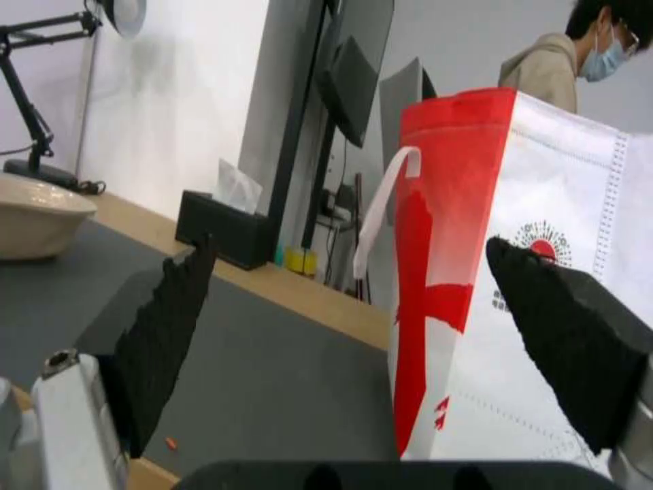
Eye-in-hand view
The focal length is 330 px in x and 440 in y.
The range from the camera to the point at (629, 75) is 94.4 in.
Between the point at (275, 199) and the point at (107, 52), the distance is 24.2 in.
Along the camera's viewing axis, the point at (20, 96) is 32.3 in out.
